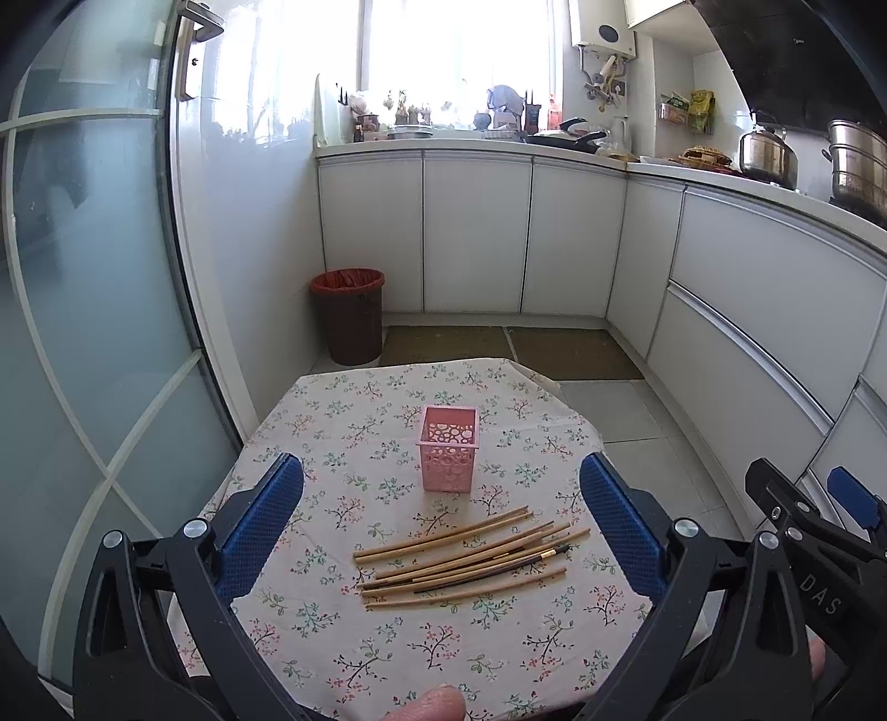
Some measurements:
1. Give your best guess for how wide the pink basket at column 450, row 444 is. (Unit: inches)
I'd estimate 2.7 in.
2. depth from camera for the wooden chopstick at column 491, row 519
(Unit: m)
0.411 m, roughly.
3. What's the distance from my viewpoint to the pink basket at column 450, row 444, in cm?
Somewhere near 40.4 cm.
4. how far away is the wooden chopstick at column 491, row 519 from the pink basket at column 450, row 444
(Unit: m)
roughly 0.119 m
